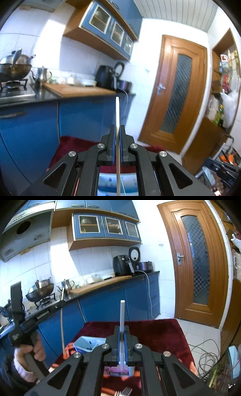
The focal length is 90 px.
**Question:** How far is pixel (x=121, y=45) from where the picture was taken? Answer in a sentence.
**Answer:** Pixel (x=121, y=45) lies at roughly 1093mm from the camera.

**Question:** Camera-to-pixel (x=156, y=89) range? Answer in a sentence.
**Answer:** In this image, the depth of pixel (x=156, y=89) is roughly 1331mm.

**Question:** Please report how much more distance separates the camera from pixel (x=129, y=86) than from pixel (x=105, y=91). Answer in a sentence.
**Answer:** Pixel (x=129, y=86) is farther from the camera than pixel (x=105, y=91) by 555mm.

**Question:** How far away from the viewer does pixel (x=57, y=69) sit? Answer in a sentence.
**Answer:** The camera sees pixel (x=57, y=69) at a depth of 769mm.

**Question:** Which of the two, pixel (x=104, y=85) or pixel (x=131, y=63), is further from the camera? Answer in a sentence.
**Answer:** From the camera's viewpoint, the farther of pixel (x=104, y=85) and pixel (x=131, y=63) is pixel (x=131, y=63).

